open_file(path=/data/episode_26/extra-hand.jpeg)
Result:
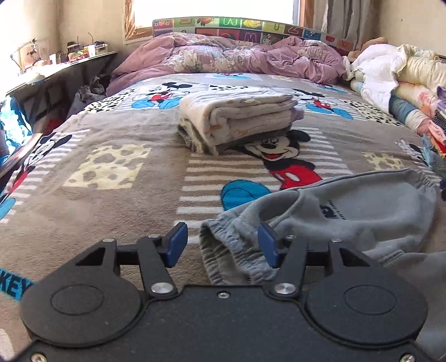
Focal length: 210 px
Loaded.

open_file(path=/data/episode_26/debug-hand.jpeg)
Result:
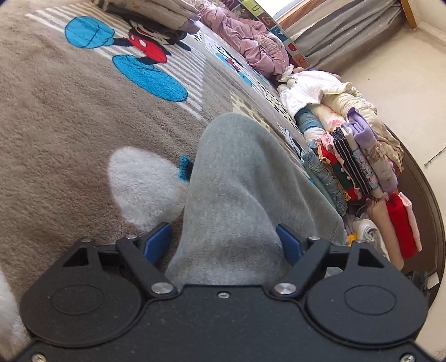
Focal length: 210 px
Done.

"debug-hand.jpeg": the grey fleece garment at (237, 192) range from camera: 12.2 centimeters
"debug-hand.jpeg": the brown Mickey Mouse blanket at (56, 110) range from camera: 10.5 centimeters
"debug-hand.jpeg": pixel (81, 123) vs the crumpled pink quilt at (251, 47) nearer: Pixel (81, 123)
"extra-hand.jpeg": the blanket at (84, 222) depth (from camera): 22.1 centimeters
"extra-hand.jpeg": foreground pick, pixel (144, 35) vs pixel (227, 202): Pixel (227, 202)
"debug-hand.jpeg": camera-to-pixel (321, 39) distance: 137.2 centimeters
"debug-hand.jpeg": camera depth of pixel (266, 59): 121.7 centimeters
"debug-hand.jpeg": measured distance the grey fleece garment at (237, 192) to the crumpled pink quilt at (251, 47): 142.9 centimeters
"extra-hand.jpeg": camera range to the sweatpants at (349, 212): 24.2 centimeters
